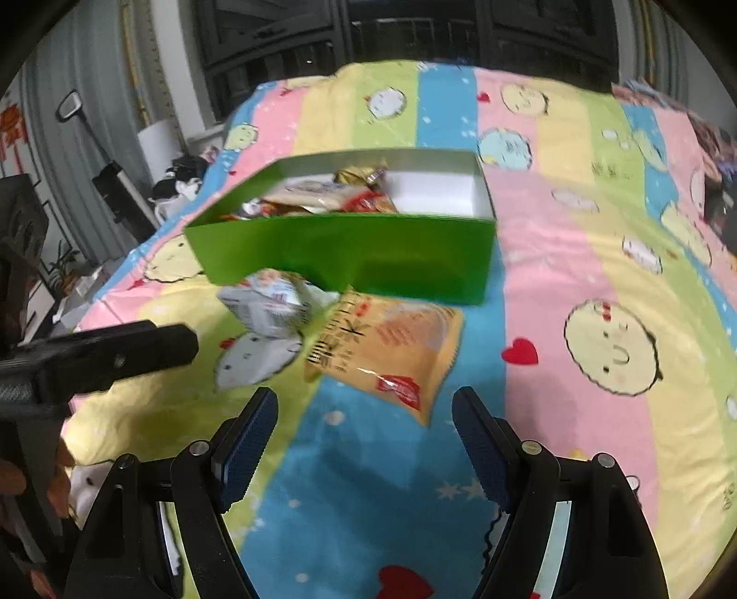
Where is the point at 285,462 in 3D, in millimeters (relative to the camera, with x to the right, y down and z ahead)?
(-46, 84, 143)

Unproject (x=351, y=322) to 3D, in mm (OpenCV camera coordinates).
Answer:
(-9, 4, 179)

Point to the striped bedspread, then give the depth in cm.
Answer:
(576, 258), 23.1 cm

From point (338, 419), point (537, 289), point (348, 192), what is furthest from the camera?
point (348, 192)

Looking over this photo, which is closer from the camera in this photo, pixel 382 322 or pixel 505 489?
pixel 505 489

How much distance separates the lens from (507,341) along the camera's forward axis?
18.2cm

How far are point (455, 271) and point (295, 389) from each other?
13.4 centimetres

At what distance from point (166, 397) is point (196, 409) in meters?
0.038

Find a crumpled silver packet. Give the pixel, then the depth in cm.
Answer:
[272, 302], 17.9 cm

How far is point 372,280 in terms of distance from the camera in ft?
0.702

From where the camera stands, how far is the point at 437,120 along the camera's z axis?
437 millimetres

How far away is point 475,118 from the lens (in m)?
0.418

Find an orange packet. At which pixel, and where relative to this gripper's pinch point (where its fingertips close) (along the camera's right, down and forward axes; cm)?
(392, 350), offset (1.4, -1.6, 3.1)

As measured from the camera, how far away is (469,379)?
166 millimetres

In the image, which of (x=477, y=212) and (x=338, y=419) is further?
(x=477, y=212)

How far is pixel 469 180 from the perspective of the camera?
0.310 m

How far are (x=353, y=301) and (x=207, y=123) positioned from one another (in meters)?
1.380

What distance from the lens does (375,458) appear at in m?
0.140

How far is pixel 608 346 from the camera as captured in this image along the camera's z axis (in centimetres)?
16.0

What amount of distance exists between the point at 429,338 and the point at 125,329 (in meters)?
0.158
